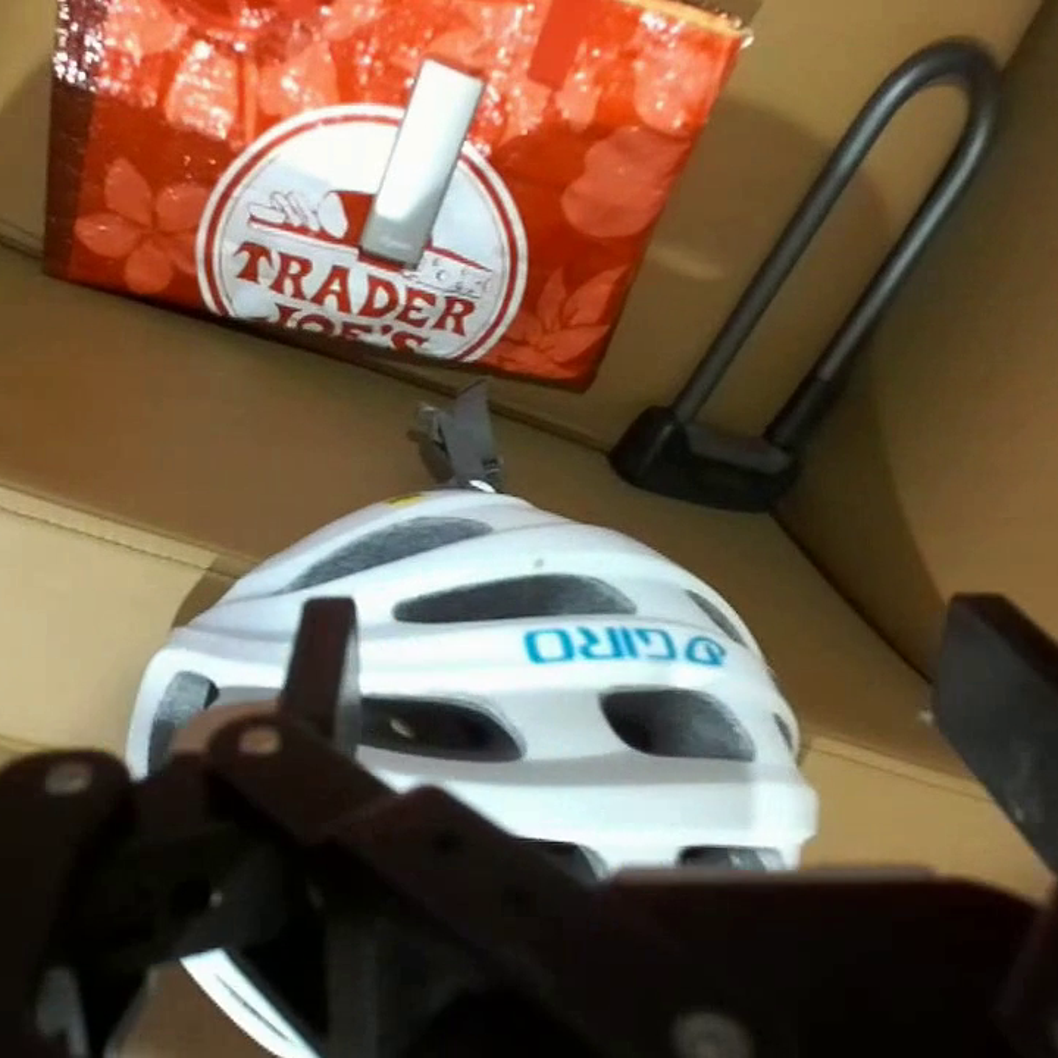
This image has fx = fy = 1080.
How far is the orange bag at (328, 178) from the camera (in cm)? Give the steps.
Real span ~ 29.2 cm
Edge pixels: (51, 164), (666, 196)
Span in the image = sqrt((666 - 51)**2 + (196 - 164)**2) = 616 px
Depth = focal length * real span / span in the image = 1080 * 29.2 / 616 = 51.2 cm
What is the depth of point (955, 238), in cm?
60.2
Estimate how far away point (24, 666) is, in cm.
36.9
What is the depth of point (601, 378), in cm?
62.5
